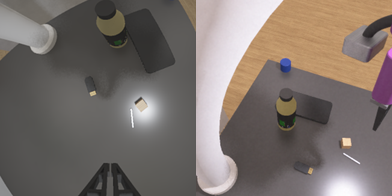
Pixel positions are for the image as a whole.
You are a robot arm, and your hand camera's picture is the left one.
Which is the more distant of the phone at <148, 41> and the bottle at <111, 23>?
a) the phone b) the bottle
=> a
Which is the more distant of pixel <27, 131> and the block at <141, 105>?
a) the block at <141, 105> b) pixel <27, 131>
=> b
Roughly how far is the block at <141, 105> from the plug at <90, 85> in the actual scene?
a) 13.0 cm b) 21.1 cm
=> a
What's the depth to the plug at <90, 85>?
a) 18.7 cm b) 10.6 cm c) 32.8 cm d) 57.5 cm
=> c
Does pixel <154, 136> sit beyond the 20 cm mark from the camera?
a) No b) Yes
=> b
